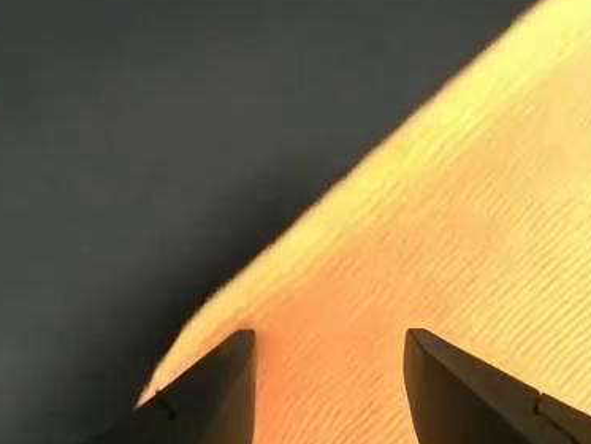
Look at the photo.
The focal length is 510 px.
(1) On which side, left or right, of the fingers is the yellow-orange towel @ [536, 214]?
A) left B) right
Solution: B
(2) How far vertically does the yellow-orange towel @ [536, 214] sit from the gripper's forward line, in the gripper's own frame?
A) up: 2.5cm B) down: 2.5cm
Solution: A
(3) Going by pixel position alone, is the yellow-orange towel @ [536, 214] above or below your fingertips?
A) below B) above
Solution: B
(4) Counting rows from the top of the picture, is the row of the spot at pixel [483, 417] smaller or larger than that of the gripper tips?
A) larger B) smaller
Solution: A
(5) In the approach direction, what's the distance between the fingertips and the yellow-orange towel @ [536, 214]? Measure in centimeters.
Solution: 2.6cm
